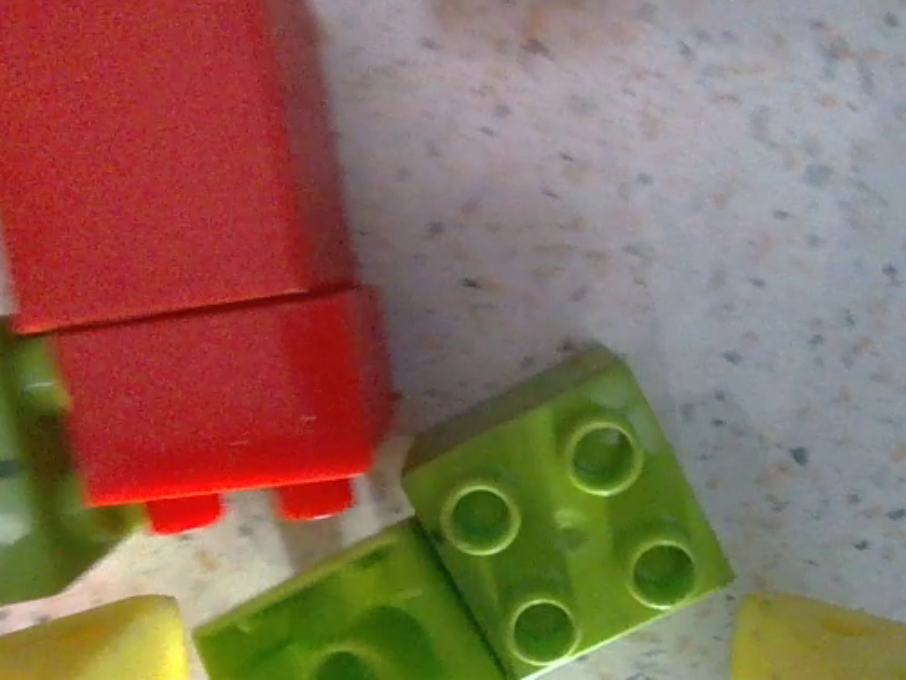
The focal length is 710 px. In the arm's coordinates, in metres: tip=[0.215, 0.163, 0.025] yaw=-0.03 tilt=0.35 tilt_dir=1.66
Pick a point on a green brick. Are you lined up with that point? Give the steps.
Green brick: pixel (549, 495)
Where the gripper would land: (457, 631)
Error right in the image ≈ 0.011 m
Error up in the image ≈ 0.020 m
Image right, in the arm's axes = (cos(yaw), sin(yaw)) = (cos(-0.03), sin(-0.03)) = (1.000, -0.030)
Image up, in the arm's axes = (-sin(yaw), cos(yaw)) = (0.030, 1.000)
Move = error right * image right + error up * image up = 0.011 * (1.000, -0.030) + 0.020 * (0.030, 1.000) = (0.012, 0.020) m
Target = tip + move = (0.215, 0.163) + (0.012, 0.020) = (0.227, 0.183) m
Distance to move = sqrt(0.012^2 + 0.020^2) = 0.023 m
Lined up (within 0.02 m)? 0.023 >= 0.02, so no
